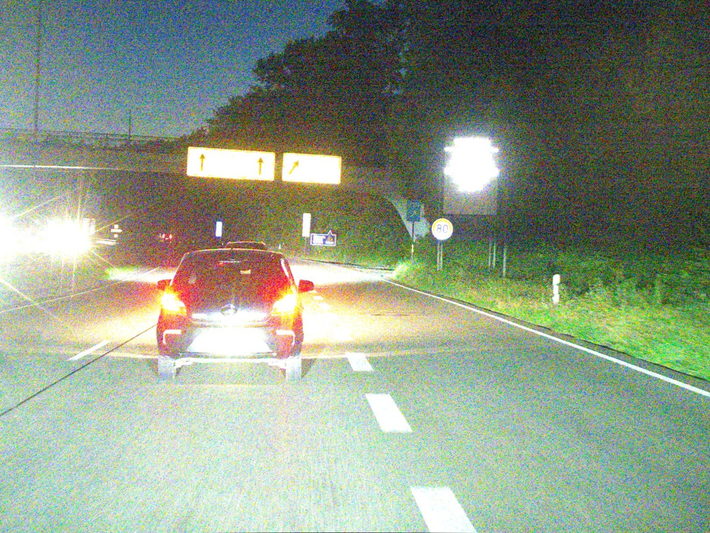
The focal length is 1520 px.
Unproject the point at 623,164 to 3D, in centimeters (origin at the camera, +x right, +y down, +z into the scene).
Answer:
(696, -263, 3949)

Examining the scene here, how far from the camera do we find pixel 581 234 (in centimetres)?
4327

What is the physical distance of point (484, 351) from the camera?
2255 centimetres

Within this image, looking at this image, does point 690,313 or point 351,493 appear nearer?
point 351,493

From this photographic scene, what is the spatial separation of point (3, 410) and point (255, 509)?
582 centimetres

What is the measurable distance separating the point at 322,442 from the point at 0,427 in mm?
2875

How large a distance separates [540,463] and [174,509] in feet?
10.6

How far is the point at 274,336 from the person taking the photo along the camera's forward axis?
1553 centimetres

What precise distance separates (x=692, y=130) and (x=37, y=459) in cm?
2230

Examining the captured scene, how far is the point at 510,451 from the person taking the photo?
38.5 feet

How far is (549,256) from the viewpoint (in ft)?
166

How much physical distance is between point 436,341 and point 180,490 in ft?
51.5

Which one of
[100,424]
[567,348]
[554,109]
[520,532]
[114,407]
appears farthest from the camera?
[554,109]

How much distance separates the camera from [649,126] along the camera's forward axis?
107 feet

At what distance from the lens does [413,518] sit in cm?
873

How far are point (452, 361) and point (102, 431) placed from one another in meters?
8.70

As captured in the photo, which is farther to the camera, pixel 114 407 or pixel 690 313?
pixel 690 313

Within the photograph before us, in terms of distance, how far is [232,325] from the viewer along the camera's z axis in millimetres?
15484

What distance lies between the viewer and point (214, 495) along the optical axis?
9.45 meters

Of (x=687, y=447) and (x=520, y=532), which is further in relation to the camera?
(x=687, y=447)

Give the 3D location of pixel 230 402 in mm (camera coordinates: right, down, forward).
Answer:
(-1250, 1345, 15184)

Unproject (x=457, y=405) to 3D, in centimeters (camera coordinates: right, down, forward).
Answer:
(101, 136, 1506)

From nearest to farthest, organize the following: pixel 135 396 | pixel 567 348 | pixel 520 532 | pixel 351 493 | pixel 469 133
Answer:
1. pixel 520 532
2. pixel 351 493
3. pixel 135 396
4. pixel 567 348
5. pixel 469 133
